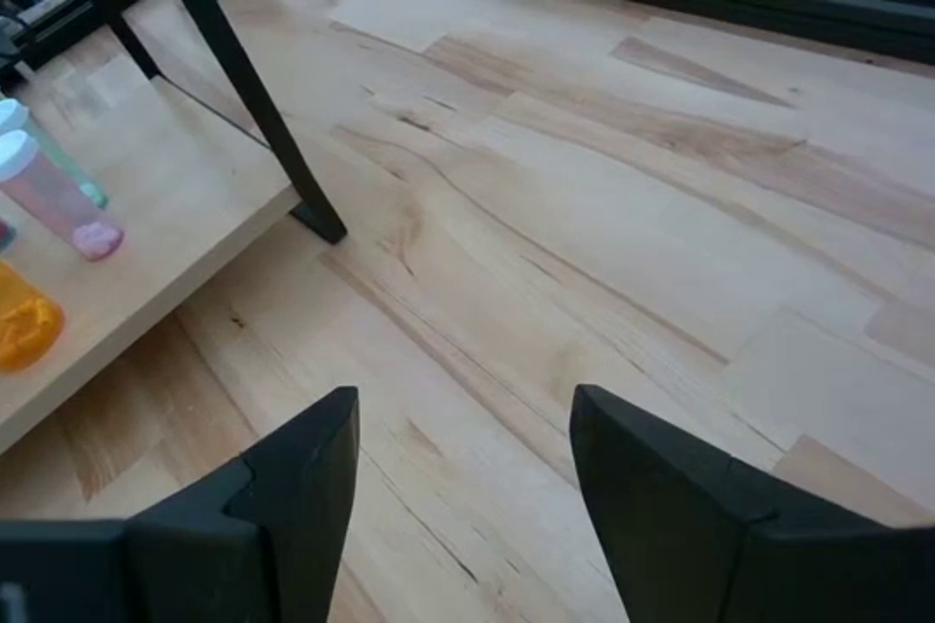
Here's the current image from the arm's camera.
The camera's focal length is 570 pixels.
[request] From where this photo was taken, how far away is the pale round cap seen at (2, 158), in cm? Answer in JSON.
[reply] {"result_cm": 23.6}
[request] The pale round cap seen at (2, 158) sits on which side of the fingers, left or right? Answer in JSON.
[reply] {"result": "left"}
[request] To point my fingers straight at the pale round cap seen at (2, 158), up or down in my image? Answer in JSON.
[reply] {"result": "up"}
